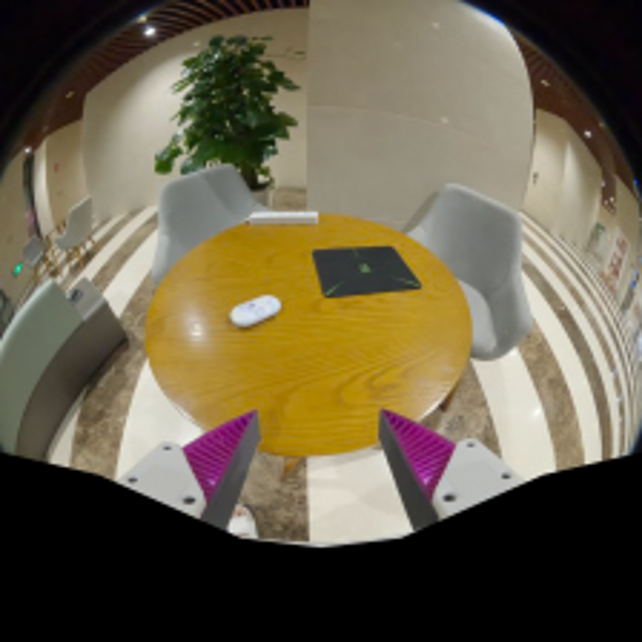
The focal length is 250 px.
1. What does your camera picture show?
It shows a wide, fisheye view of a round wooden table with a few items on it, in an indoor seating area with grey chairs, a plant and a striped floor.
2. How far away does the small white mouse at <256, 310> sit from the point where this was shot? Give it in cm. No need to be exact. Tell me briefly.
I'd say 48 centimetres.
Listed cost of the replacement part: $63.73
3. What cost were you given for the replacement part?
The replacement part is listed at $63.73.
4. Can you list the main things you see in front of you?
I see a round wooden table, a white rounded object, a dark mat, a thin white item, grey chairs and a leafy green plant.
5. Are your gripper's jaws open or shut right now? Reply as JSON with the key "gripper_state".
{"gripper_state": "open"}
